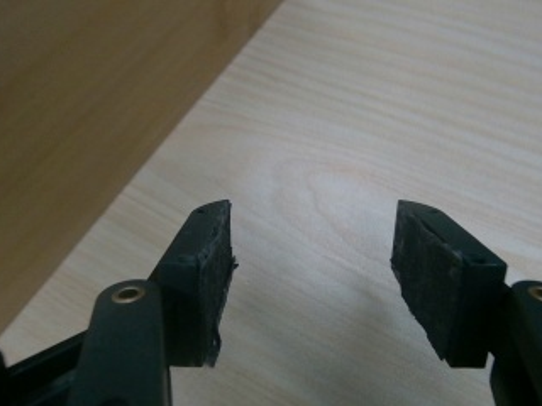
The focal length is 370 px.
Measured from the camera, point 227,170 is 5.6 in away.
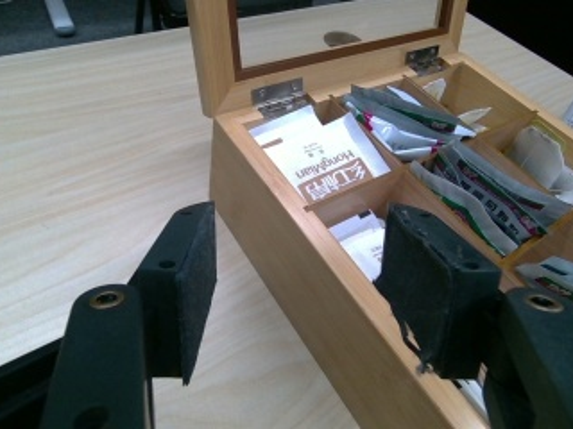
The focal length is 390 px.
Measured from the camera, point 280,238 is 8.0 in away.
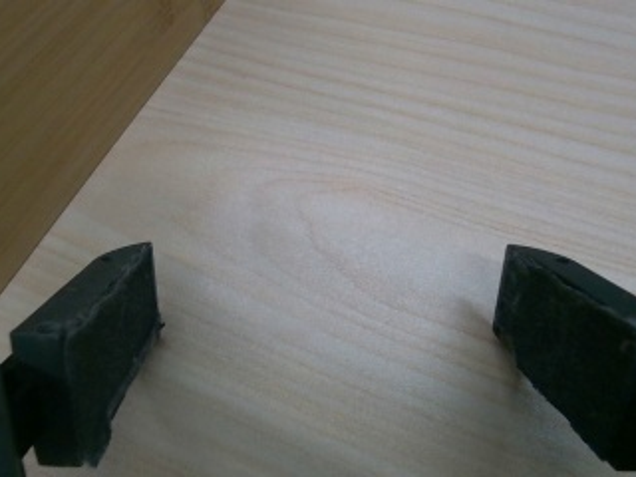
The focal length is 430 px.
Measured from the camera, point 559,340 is 3.0 in away.
